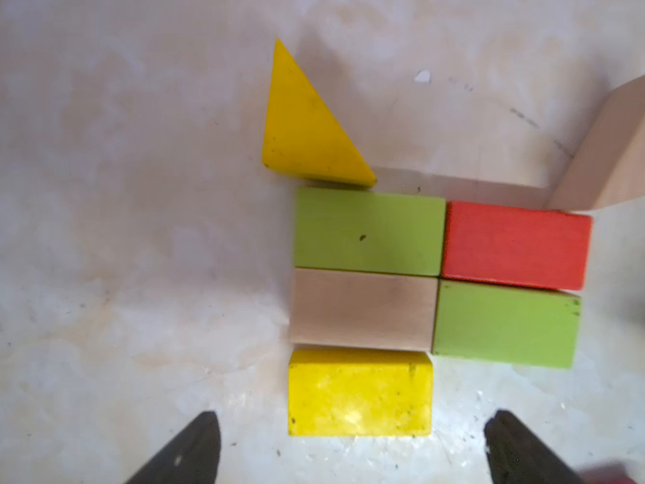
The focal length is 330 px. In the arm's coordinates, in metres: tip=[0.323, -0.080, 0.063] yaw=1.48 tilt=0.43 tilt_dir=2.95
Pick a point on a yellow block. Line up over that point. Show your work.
Yellow block: at (358, 391)
Spot straight below the gripper: (348, 373)
Error right in the picture ≈ 0.005 m
Error up in the picture ≈ -0.008 m
Picture right, in the arm's axes = (cos(yaw), sin(yaw)) = (cos(1.48), sin(1.48)) = (0.091, 0.996)
Picture up, in the arm's axes = (-sin(yaw), cos(yaw)) = (-0.996, 0.091)
Move = error right * picture right + error up * picture up = 0.005 * (0.091, 0.996) + (-0.008) * (-0.996, 0.091) = (0.008, 0.004) m
Goal = tip + move = (0.323, -0.080) + (0.008, 0.004) = (0.331, -0.076) m
Length of the move = sqrt(0.008^2 + 0.004^2) = 0.009 m
Already lined up (within 0.02 m)? 0.009 < 0.02, so yes
